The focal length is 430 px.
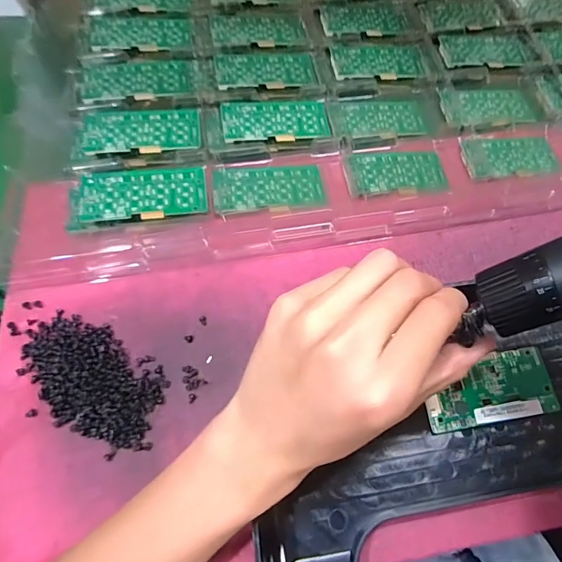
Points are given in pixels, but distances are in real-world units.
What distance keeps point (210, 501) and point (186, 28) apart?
1.499 feet

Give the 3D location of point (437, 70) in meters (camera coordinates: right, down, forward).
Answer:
(0.166, -0.221, 0.437)

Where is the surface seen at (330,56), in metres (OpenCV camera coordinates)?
(0.054, -0.233, 0.447)

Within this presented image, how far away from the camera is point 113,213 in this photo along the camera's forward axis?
363mm

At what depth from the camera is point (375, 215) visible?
0.369 meters

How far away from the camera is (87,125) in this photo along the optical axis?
1.345 feet

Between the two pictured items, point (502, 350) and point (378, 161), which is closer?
point (502, 350)

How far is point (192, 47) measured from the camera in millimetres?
459

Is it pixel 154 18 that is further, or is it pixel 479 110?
pixel 154 18

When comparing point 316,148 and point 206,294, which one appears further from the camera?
point 316,148

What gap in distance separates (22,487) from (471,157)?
16.81 inches

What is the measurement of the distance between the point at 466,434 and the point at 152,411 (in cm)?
21.8

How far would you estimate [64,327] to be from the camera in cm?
34.5

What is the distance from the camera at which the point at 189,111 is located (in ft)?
1.372

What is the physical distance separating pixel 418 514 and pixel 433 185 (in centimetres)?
27.0

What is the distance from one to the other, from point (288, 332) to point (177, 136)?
0.279 meters

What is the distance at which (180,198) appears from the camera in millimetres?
371

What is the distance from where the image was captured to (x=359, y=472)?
0.282 metres

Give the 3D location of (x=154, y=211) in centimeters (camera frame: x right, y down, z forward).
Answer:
(-9.7, -5.5, 36.5)

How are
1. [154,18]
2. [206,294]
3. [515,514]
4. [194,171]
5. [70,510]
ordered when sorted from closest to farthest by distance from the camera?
[515,514] < [70,510] < [206,294] < [194,171] < [154,18]

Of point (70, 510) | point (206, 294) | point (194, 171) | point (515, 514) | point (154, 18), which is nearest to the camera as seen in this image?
point (515, 514)

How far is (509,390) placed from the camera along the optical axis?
28.6 centimetres

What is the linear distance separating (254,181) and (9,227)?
203 mm
